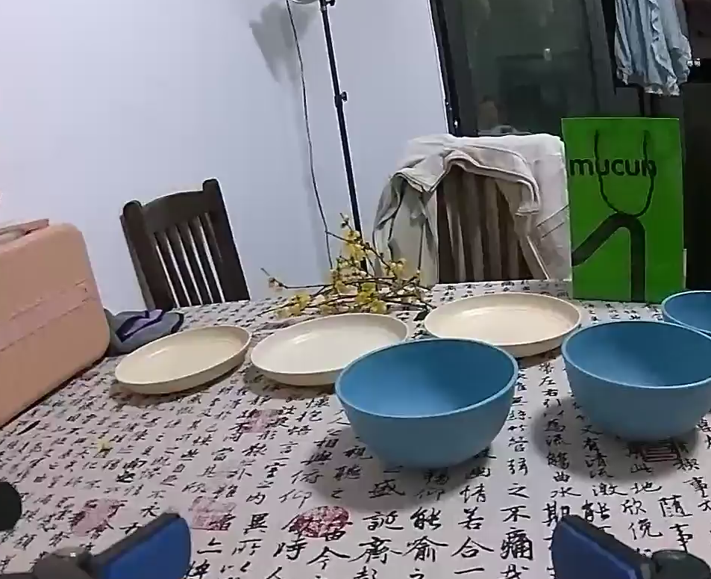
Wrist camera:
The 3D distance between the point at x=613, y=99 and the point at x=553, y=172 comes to 0.97 m.
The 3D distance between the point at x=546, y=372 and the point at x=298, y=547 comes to 0.37 m.
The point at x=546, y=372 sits 0.62 m from the camera.
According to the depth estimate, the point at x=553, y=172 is 1.43 m from the camera.
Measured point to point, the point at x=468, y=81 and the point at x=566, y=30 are 0.50 m apart.
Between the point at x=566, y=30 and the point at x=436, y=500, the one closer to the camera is the point at x=436, y=500.
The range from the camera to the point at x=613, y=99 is 2.06 m.
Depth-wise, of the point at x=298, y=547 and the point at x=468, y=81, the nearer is the point at x=298, y=547.
